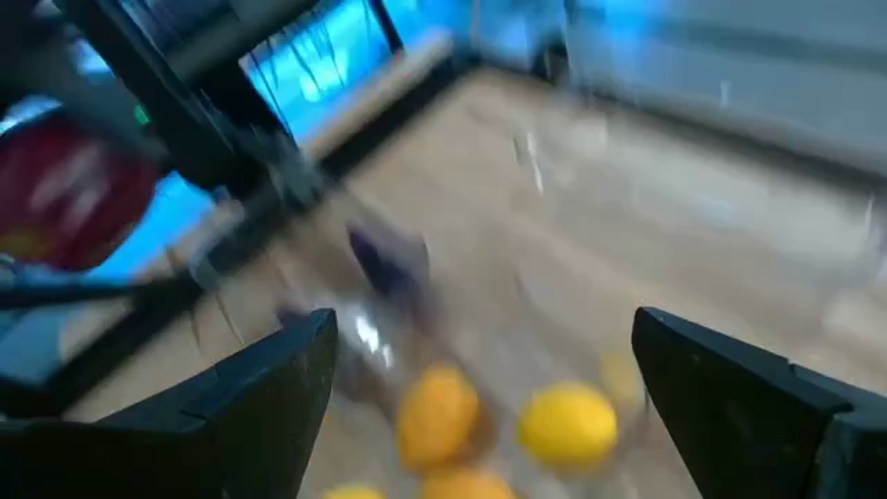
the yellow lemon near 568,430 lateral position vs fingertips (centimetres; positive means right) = +6.5
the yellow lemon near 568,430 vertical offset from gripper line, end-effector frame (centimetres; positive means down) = +15.6
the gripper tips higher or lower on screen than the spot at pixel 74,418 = higher
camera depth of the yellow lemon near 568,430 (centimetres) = 29.3
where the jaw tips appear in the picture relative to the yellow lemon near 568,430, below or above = above
